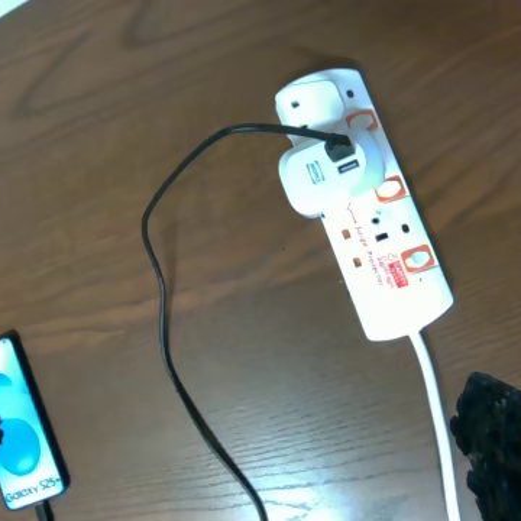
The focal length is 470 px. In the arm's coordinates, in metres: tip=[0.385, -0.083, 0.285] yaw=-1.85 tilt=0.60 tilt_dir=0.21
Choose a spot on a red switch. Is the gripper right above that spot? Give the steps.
Red switch: at (390, 190)
Where the gripper would land: (318, 334)
Error right in the picture ≈ 0.056 m
Error up in the picture ≈ 0.107 m
Picture right, in the arm's axes = (cos(yaw), sin(yaw)) = (cos(-1.85), sin(-1.85)) = (-0.276, -0.961)
Picture up, in the arm's axes = (-sin(yaw), cos(yaw)) = (0.961, -0.276)
Move = error right × picture right + error up × picture up = 0.056 × (-0.276, -0.961) + 0.107 × (0.961, -0.276) = (0.087, -0.083) m
New position = tip + move = (0.385, -0.083) + (0.087, -0.083) = (0.472, -0.166) m
Length of the move = √(0.087² + (-0.083)²) = 0.120 m
Lined up (within 0.02 m)? 0.120 ≥ 0.02, so no
